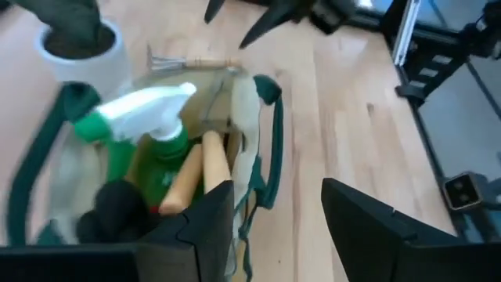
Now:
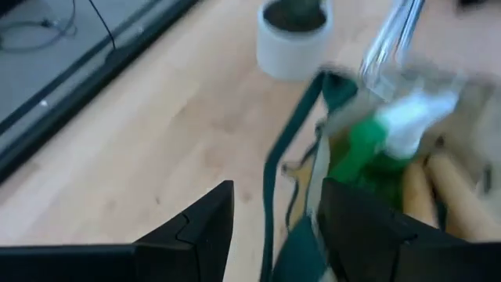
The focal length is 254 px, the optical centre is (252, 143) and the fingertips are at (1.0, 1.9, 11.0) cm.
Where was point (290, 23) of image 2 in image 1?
[75, 46]
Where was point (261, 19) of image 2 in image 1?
[41, 48]
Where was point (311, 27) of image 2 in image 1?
[104, 47]
